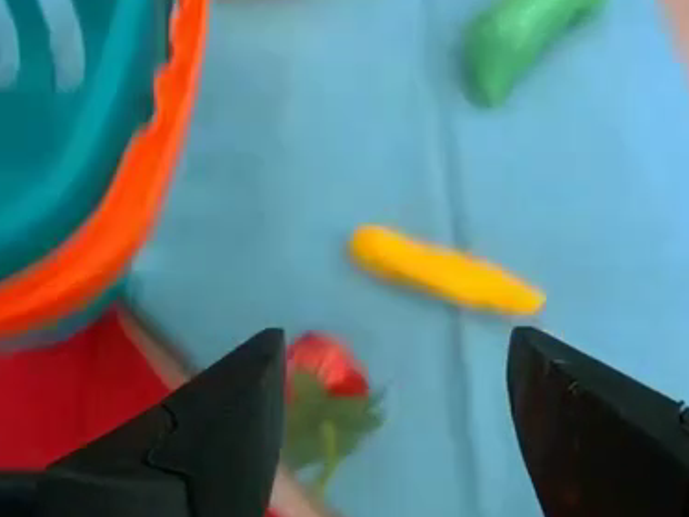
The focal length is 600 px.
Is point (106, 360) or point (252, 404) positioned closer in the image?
point (252, 404)

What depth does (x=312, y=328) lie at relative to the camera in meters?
0.20

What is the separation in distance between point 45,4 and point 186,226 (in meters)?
0.10

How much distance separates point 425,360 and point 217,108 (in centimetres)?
12.6

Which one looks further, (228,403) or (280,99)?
(280,99)

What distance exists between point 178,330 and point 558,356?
5.40 inches

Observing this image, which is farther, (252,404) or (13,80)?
(13,80)

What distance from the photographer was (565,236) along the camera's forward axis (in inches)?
8.75

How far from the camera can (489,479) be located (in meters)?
0.18

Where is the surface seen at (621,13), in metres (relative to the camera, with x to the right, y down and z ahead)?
(0.127, -0.112, 0.276)

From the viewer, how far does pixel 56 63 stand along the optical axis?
233 mm

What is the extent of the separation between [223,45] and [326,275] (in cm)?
11.3

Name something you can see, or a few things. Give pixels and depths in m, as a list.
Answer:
- cucumber (532, 21): 0.238 m
- strawberry (321, 378): 0.168 m

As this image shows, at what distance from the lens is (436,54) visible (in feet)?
0.84

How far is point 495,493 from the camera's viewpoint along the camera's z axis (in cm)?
18.0

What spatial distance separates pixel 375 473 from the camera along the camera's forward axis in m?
0.18

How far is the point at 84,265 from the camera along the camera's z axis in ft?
0.38

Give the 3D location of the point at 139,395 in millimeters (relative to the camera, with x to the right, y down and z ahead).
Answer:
(-64, 43, 184)
